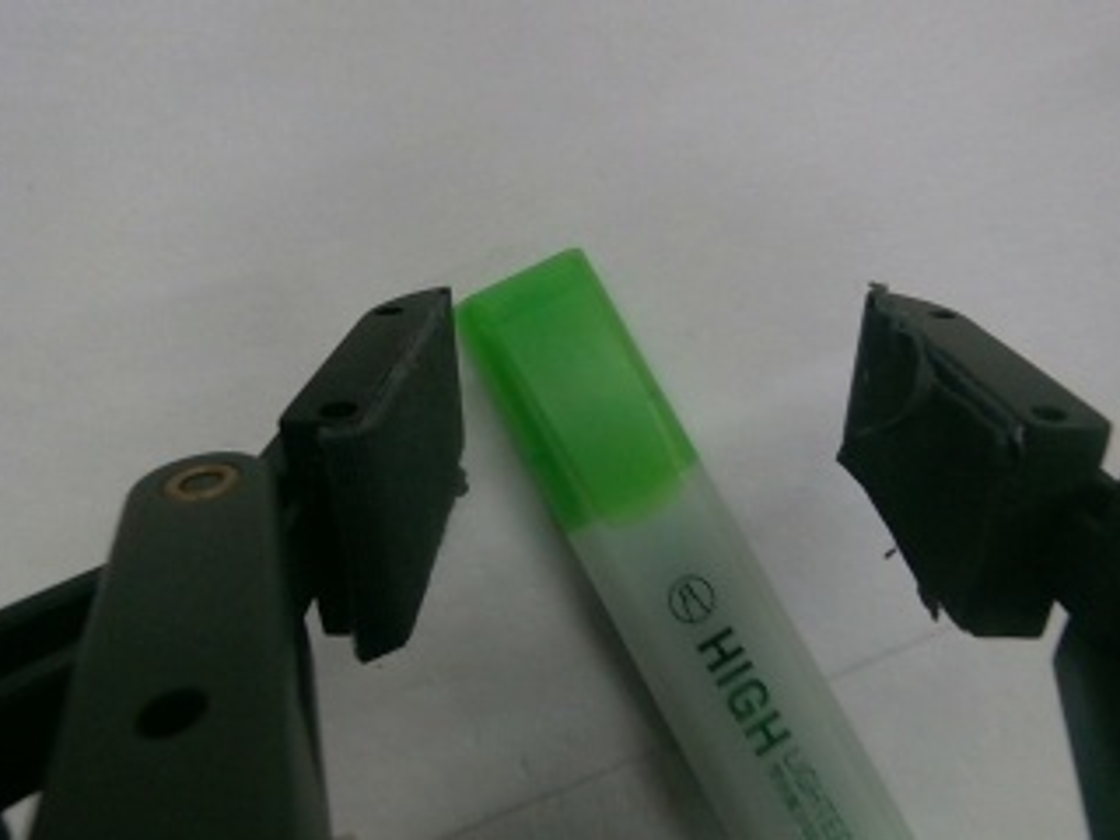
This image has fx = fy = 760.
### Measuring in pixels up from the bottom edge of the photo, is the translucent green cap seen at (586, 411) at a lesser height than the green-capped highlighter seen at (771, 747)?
no

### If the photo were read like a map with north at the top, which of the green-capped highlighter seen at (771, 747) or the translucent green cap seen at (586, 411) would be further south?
the green-capped highlighter

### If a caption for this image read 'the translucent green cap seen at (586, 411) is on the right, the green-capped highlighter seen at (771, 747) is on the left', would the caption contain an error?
yes

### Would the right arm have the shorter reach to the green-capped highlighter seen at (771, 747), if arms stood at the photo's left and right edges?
yes

